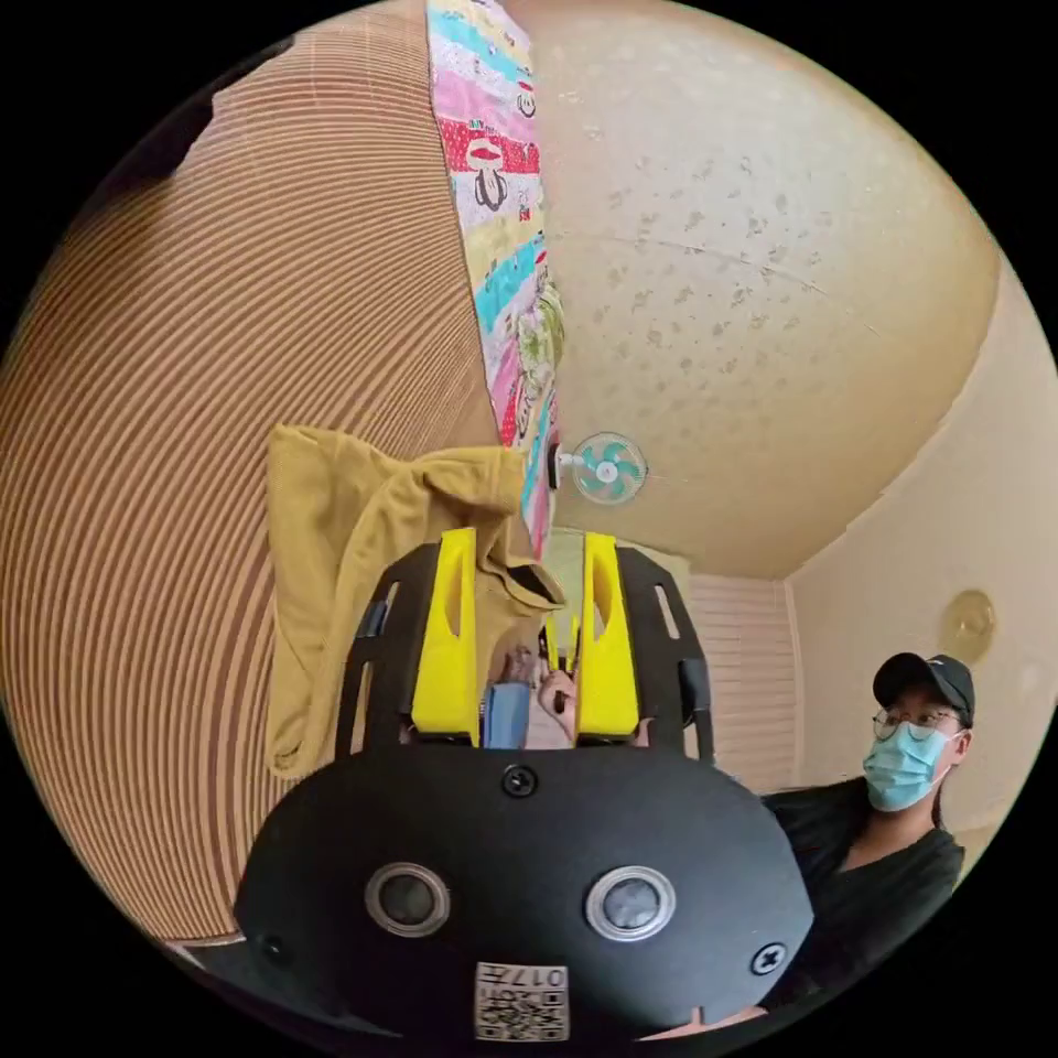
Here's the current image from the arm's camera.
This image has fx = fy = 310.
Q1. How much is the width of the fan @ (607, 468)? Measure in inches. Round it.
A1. about 14 inches

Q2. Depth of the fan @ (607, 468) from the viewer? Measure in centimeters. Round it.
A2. about 150 centimeters

